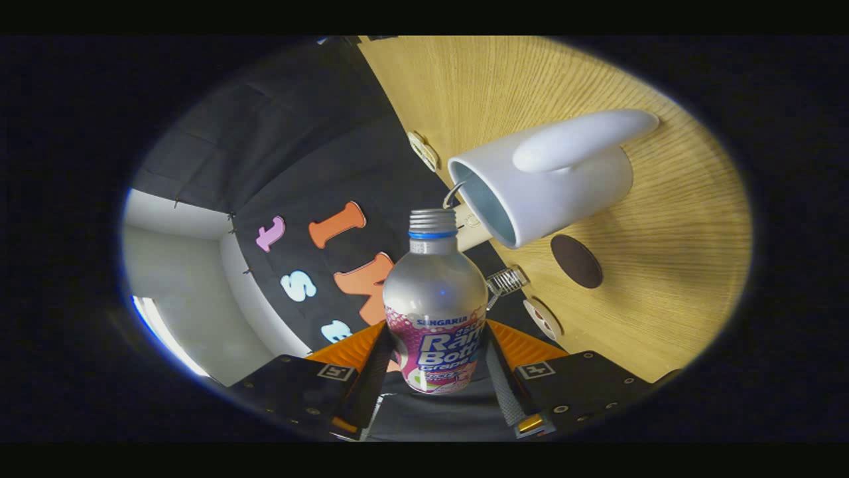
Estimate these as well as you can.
What does the silver bottle at (434, 284) measure across? Tell me briefly.
About 5.5cm.
Can you tell how far the dark round coaster at (576, 259) is from the camera? Tell me briefly.
It's about 18.0cm away.
